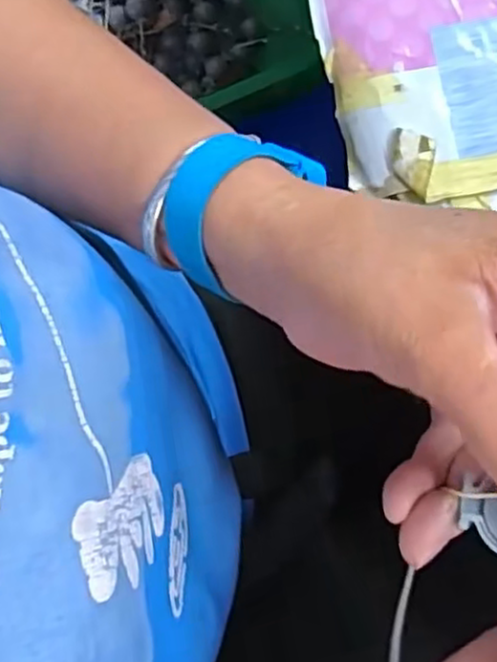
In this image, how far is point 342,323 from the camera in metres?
0.198

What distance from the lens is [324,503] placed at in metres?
0.403

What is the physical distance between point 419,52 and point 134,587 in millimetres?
252

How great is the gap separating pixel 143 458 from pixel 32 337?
0.078 metres

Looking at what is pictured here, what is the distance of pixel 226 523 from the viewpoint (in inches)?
14.25

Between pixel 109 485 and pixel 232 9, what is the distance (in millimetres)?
581

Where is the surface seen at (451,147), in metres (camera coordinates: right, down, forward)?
(0.091, -0.083, 0.297)

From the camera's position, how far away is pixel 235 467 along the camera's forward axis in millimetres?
371

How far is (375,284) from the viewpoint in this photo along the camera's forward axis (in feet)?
0.637

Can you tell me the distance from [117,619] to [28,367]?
9.5 centimetres

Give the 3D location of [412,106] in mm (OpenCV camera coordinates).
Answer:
(75, -103, 302)

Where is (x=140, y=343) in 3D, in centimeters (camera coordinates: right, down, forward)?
(-4.1, 0.3, 28.7)

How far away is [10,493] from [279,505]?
19.0 centimetres

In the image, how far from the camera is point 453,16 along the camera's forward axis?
0.305 meters

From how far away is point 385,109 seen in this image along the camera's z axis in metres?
0.306

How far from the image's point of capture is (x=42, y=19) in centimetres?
28.2

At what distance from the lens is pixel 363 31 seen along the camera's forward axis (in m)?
0.311
